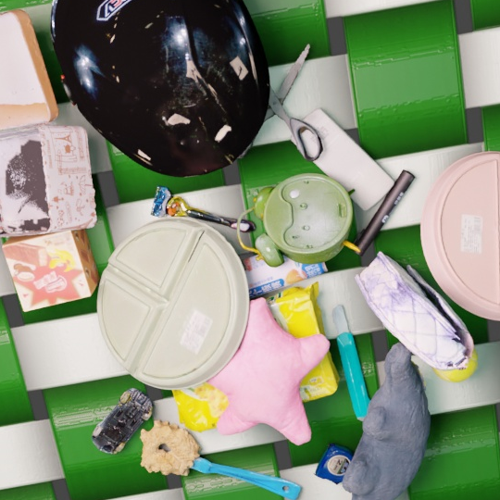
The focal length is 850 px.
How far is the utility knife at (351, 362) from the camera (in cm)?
122.1
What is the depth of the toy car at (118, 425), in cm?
121.8
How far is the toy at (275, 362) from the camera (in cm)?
111.4
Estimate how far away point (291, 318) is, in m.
1.148
